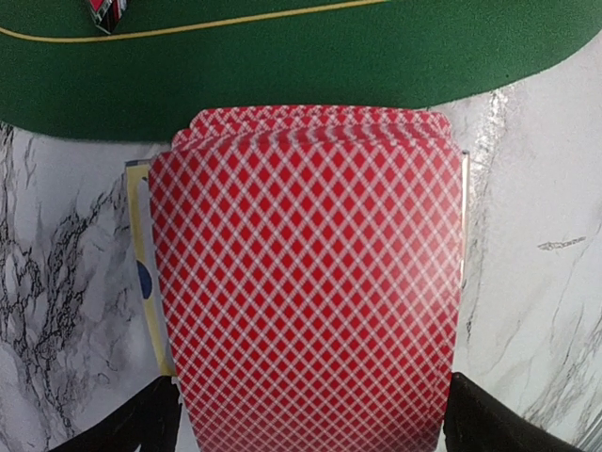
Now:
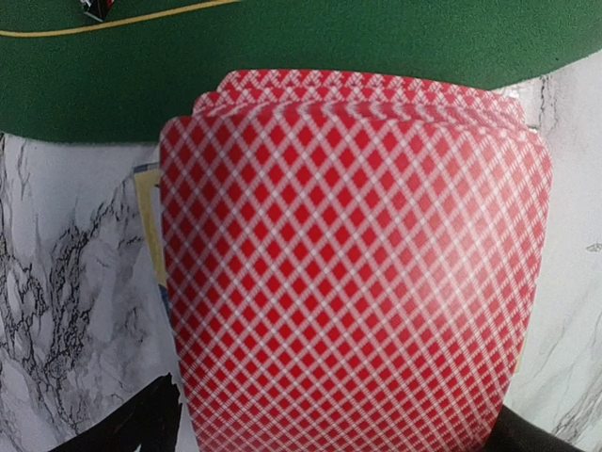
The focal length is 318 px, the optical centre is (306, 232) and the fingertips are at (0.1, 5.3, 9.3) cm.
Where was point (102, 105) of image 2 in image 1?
[106, 108]
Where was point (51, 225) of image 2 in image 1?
[53, 212]
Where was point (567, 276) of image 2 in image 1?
[520, 271]
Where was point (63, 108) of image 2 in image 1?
[71, 108]
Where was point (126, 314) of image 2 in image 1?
[117, 294]
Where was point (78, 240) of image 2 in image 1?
[78, 226]
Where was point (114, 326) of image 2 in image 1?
[105, 306]
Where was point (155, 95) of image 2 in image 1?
[154, 102]
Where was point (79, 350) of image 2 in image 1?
[70, 330]
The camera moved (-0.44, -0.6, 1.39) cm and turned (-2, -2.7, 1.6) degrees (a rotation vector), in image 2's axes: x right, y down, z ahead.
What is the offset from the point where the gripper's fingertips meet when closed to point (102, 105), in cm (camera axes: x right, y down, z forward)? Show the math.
Match in image 1: (106, 108)
Lens distortion: too large to triangulate
Estimated depth ≈ 7.4 cm
Right of the camera ≈ -6.0 cm
Down from the camera ≈ -3.7 cm
Offset = (right, down, depth) - fingertips = (-6.0, -3.7, 7.4) - (0.1, 5.3, 9.3) = (-6.1, -9.0, -1.9) cm
Between the fingers? no
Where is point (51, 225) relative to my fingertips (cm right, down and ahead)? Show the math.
Match in image 1: (53, 212)
Lens distortion: too large to triangulate
Estimated depth ≈ 8.6 cm
Right of the camera ≈ -8.9 cm
Down from the camera ≈ -0.2 cm
Offset = (right, down, depth) - fingertips = (-8.9, -0.2, 8.6) - (0.1, 5.3, 9.3) = (-9.0, -5.5, -0.7) cm
Between the fingers? no
